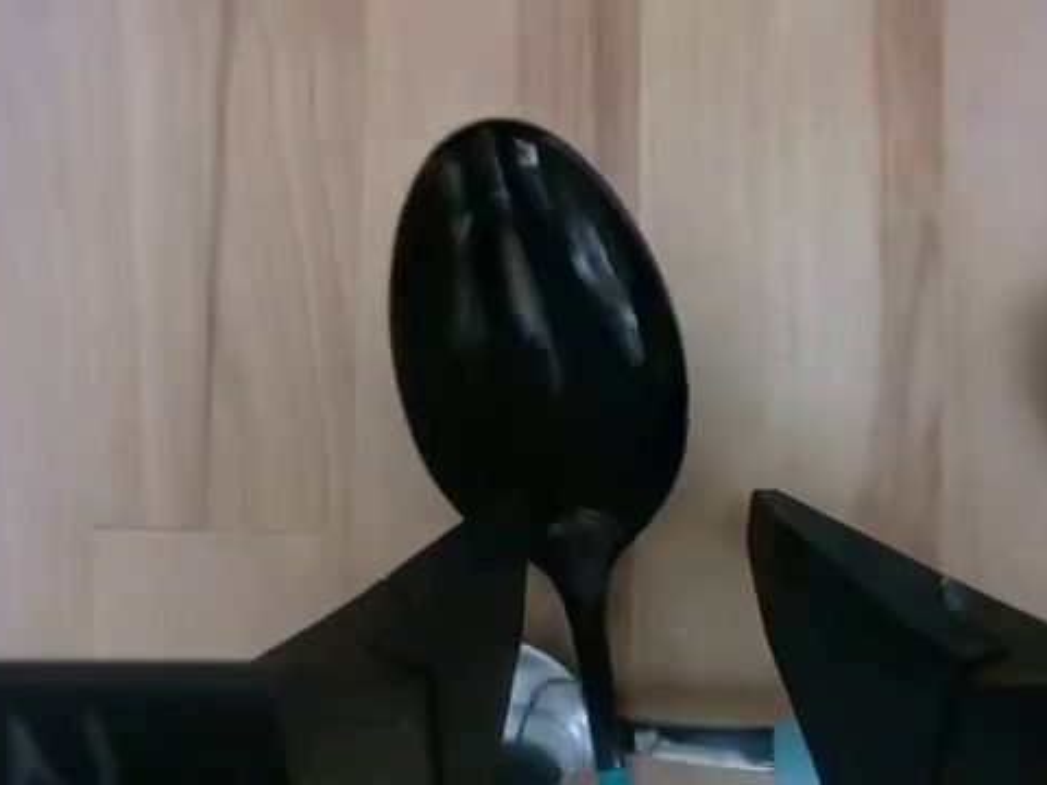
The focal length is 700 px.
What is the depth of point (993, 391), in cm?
10.7
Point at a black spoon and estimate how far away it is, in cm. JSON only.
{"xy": [531, 328], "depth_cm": 9.8}
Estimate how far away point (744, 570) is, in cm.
11.0
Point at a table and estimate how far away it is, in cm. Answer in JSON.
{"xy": [127, 260], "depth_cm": 12.3}
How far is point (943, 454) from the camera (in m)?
0.107
